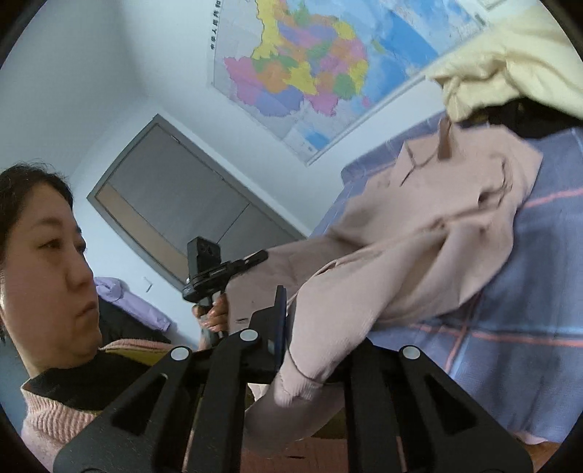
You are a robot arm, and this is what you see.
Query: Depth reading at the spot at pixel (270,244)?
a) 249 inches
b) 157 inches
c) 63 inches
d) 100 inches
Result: c
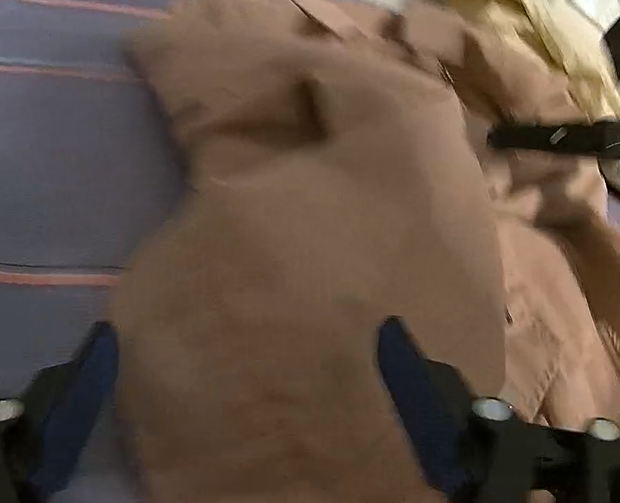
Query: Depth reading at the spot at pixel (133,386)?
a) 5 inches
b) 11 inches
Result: a
